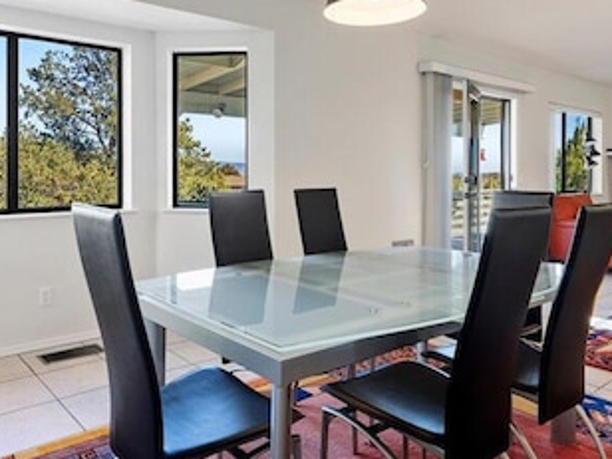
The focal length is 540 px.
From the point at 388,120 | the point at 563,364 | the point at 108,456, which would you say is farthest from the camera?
the point at 388,120

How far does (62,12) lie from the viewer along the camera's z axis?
11.0ft

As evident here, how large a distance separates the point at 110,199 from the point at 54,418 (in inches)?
69.3

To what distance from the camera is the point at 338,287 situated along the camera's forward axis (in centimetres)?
230

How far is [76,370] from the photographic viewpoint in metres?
3.23

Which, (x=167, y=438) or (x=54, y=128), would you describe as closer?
(x=167, y=438)

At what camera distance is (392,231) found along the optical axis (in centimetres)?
496

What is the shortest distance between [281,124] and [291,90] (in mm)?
279

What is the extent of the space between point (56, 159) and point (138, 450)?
2796mm

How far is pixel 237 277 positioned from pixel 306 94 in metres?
2.15

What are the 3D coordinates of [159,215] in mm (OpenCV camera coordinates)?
(-1118, -121, 4039)

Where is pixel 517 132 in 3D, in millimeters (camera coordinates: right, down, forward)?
(2547, -1229, 6812)

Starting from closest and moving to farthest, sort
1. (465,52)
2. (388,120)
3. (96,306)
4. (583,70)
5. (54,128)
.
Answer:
(96,306) < (54,128) < (388,120) < (465,52) < (583,70)

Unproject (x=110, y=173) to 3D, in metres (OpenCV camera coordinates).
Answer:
(-1.48, -0.43, 3.94)

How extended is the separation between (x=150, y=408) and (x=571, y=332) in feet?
4.65

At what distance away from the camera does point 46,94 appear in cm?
359

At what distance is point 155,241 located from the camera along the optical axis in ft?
13.4

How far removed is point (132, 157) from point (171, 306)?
2312mm

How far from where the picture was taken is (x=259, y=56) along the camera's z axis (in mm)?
3904

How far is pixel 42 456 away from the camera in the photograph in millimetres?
2296

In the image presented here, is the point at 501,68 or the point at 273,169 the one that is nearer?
the point at 273,169

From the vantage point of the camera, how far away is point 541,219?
1646mm

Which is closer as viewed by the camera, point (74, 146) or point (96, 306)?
point (96, 306)
